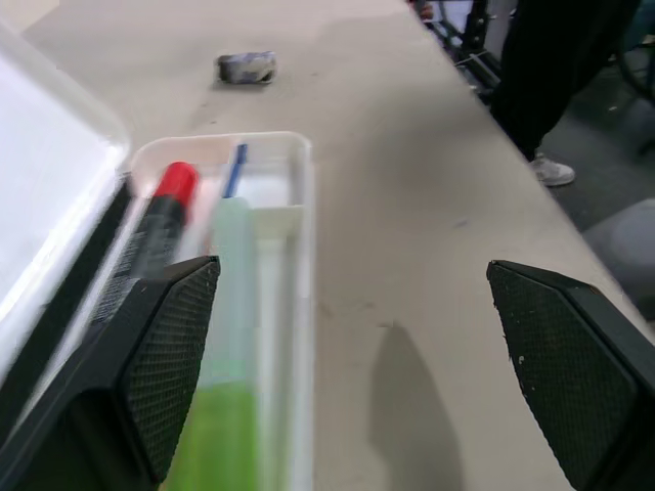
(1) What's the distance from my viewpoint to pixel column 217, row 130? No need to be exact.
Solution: 26cm
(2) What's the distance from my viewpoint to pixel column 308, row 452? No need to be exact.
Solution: 13cm
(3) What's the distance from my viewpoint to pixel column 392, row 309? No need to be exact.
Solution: 16cm
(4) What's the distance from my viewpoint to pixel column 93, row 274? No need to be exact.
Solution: 17cm
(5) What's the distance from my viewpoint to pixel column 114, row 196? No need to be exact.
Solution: 20cm
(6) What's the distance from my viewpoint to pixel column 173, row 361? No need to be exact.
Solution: 7cm
